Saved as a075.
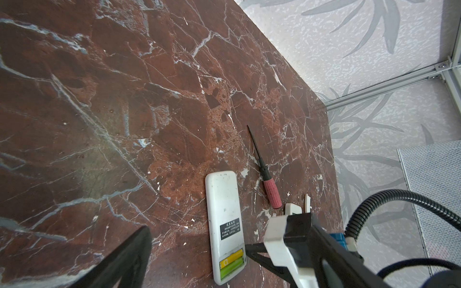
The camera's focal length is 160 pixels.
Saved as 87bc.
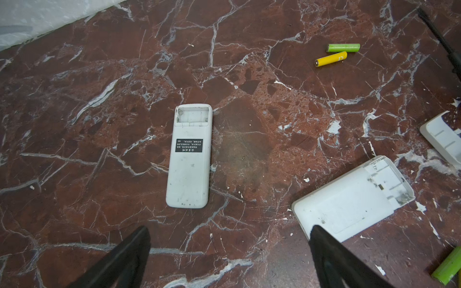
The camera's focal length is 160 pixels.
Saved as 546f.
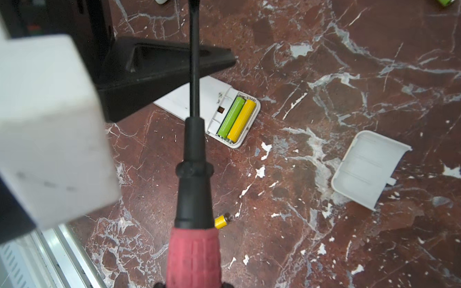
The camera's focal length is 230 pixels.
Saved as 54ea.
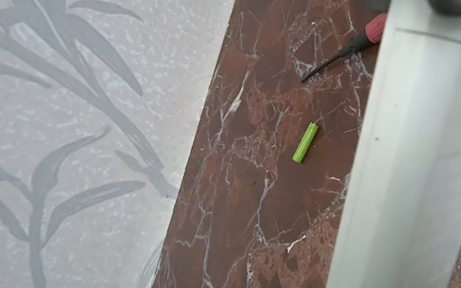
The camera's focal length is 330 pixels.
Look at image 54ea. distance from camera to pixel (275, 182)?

37.9 centimetres

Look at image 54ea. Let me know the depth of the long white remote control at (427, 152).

7.2 centimetres

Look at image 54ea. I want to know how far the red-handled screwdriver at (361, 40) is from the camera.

31.4 centimetres

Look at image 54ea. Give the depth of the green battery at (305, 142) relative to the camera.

34.5 centimetres

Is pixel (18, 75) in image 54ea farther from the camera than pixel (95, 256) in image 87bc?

yep

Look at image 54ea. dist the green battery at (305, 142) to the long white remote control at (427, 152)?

27.5 centimetres

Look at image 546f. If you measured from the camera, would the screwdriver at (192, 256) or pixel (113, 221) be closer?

the screwdriver at (192, 256)

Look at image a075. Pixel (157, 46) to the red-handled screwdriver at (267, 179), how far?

27.5 centimetres

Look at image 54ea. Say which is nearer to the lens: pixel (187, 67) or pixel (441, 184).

pixel (441, 184)

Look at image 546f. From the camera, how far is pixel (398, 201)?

21.5 centimetres

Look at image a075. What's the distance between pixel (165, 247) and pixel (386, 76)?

87.9 centimetres

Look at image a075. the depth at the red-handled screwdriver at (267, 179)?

31.7 centimetres

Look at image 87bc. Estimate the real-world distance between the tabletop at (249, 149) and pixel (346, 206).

12.7 centimetres

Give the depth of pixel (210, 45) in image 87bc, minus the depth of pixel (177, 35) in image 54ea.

-35.1 centimetres

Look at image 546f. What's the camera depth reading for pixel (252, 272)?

22.6 centimetres

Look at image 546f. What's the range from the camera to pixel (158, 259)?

24.9 centimetres

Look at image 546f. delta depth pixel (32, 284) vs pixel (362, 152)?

5.3 centimetres

